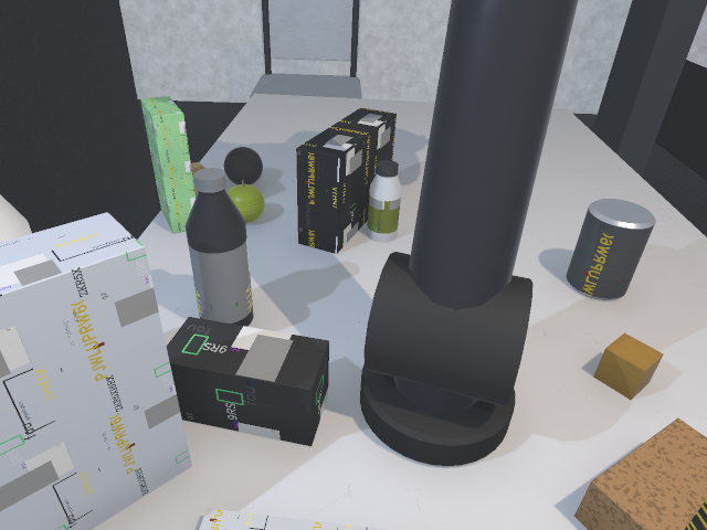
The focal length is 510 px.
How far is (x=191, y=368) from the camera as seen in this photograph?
16.46 inches

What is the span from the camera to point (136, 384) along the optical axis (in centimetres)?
34.3

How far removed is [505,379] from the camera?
0.378 metres

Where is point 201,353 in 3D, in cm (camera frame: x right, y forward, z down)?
(-13.0, 43.1, 7.6)

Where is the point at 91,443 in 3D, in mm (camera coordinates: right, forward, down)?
(-177, 338, 120)

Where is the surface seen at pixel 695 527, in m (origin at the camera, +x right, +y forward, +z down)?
(0.163, 0.245, 0.125)

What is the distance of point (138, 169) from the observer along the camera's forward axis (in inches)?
57.52

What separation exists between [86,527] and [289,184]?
0.633 metres

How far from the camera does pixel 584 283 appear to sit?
2.106 ft

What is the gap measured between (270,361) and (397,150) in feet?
2.401

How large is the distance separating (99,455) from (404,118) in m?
1.075

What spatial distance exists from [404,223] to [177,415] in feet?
1.635

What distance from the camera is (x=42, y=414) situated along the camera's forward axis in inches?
11.95

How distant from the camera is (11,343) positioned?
0.272 m

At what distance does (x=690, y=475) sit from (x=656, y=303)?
0.313 meters

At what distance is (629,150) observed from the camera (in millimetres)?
2130

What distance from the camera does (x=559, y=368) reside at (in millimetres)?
539

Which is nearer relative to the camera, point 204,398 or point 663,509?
point 663,509

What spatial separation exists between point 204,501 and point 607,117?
2377mm
